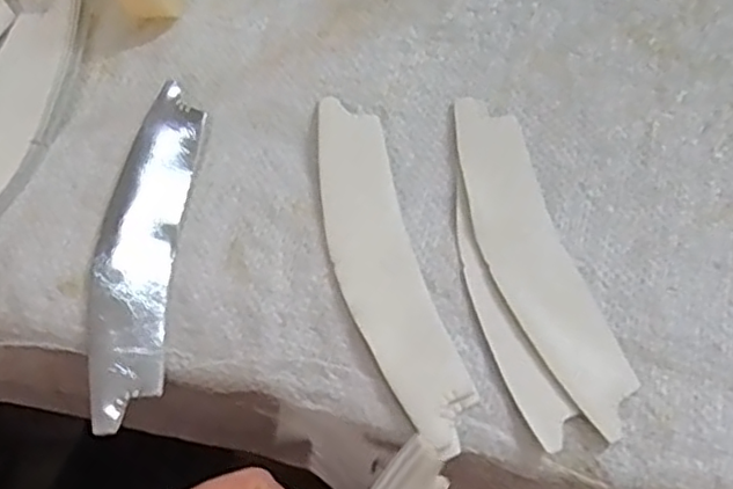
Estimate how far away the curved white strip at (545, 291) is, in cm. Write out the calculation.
Endpoints: (457, 98), (617, 440)
Physical size ≈ 16.0 cm
Apparent size = √((617 - 457)² + (440 - 98)²) = 378 px
Focal length ≈ 710 px
Depth = focal length × physical size / apparent size = 710 × 16.0 / 378 = 30.1 cm
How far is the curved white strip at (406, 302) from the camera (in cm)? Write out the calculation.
Endpoints: (321, 100), (450, 459)
Physical size ≈ 16.2 cm
Apparent size = √((450 - 321)² + (459 - 100)²) = 381 px
Depth = focal length × physical size / apparent size = 710 × 16.2 / 381 = 30.2 cm
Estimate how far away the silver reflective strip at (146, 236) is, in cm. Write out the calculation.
Endpoints: (166, 82), (108, 436)
Physical size ≈ 15.6 cm
Apparent size = √((166 - 108)² + (436 - 82)²) = 359 px
Depth = focal length × physical size / apparent size = 710 × 15.6 / 359 = 30.9 cm
